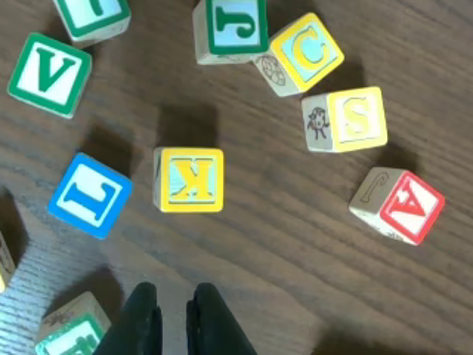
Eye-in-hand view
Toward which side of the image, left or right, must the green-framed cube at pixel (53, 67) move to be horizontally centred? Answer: right
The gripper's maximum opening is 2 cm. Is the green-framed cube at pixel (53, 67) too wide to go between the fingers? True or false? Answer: true
